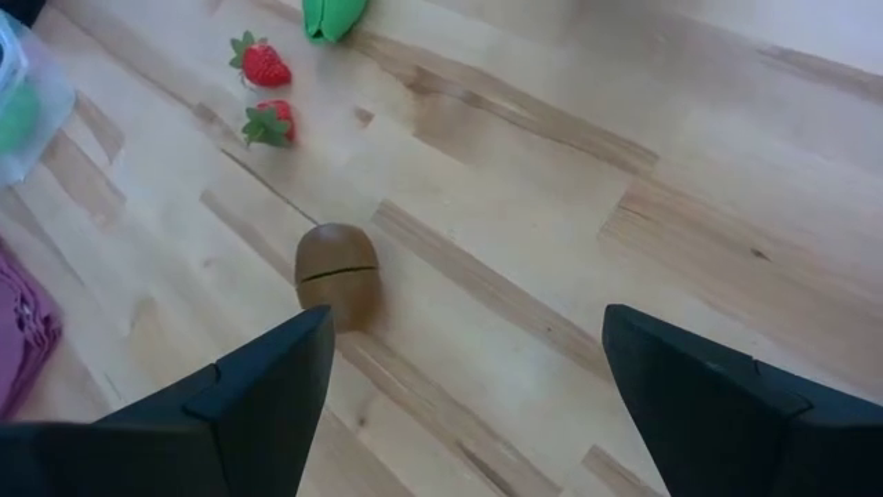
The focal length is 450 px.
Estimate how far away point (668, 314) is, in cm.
22.0
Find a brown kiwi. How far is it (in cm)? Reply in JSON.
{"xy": [335, 260], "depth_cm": 25.2}
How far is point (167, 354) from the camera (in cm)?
34.8
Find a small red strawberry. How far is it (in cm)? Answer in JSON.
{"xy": [262, 66], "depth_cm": 33.4}
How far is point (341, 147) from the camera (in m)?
0.32
